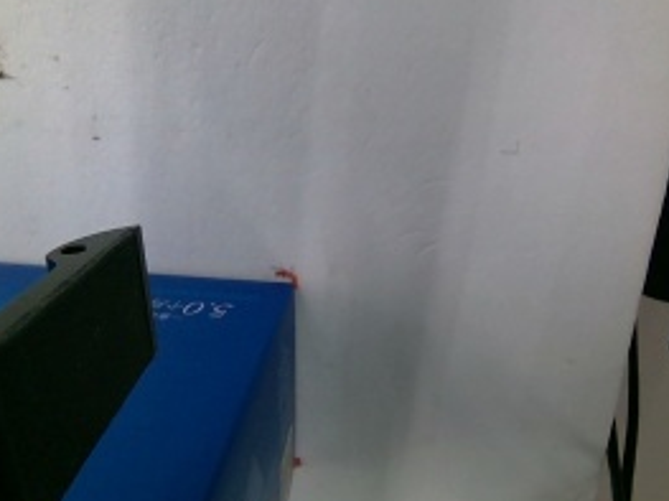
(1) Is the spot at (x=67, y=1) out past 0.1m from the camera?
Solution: yes
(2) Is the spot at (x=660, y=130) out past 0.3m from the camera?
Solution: no
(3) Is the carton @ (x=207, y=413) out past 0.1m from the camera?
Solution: yes
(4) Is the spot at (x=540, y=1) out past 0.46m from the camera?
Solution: no
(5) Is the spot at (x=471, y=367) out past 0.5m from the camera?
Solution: no
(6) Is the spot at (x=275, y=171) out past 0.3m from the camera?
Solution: no
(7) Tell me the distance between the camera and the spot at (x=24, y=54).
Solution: 0.211m
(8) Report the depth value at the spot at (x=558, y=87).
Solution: 0.196m
